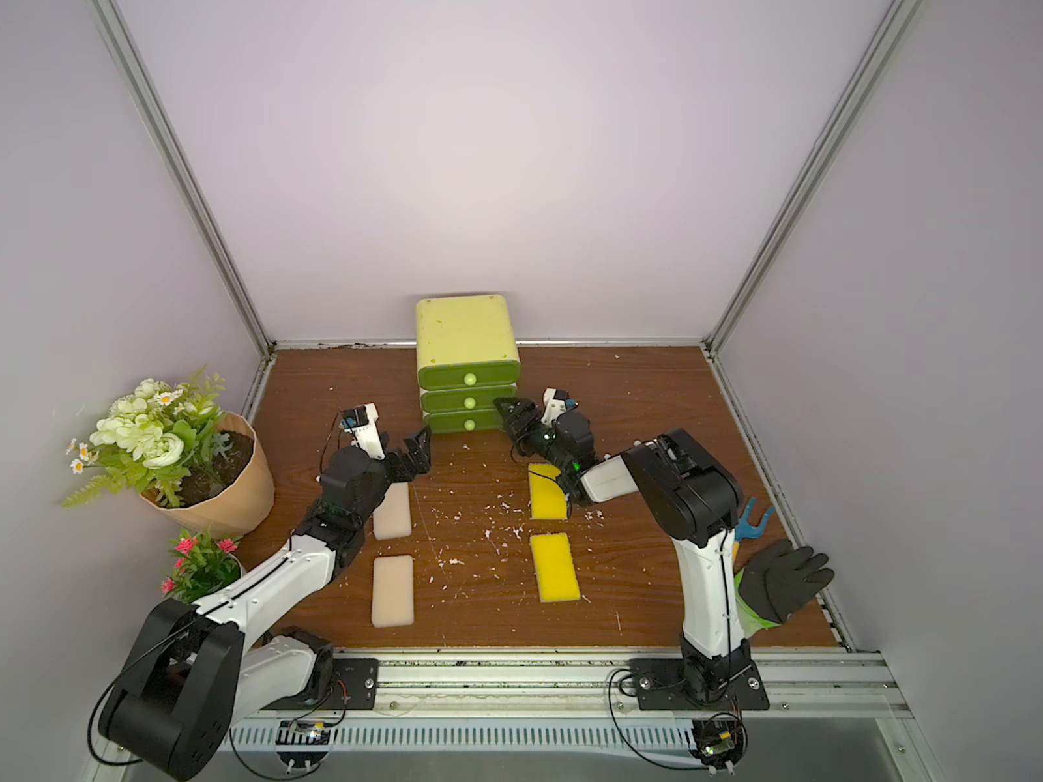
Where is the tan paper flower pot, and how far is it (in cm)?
(244, 505), 79.2 cm
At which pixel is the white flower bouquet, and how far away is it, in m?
(150, 438), 0.669 m
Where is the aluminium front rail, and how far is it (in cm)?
(416, 687), 76.3 cm
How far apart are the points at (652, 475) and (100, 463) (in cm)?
74.0
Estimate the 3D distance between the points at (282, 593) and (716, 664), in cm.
56.8
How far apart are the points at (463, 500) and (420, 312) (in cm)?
39.9
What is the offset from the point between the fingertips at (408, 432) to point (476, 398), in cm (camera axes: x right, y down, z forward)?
12.5, -5.8, 12.2
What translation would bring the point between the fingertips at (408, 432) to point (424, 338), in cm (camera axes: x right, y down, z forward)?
2.0, -17.8, 9.4
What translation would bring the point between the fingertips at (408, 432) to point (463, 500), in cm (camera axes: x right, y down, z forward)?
10.0, 15.0, 11.2
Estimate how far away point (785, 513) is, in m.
0.986
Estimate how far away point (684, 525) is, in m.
0.557
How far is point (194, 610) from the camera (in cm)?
45.5
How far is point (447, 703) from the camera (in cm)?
74.3
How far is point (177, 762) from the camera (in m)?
0.396
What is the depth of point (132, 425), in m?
0.670
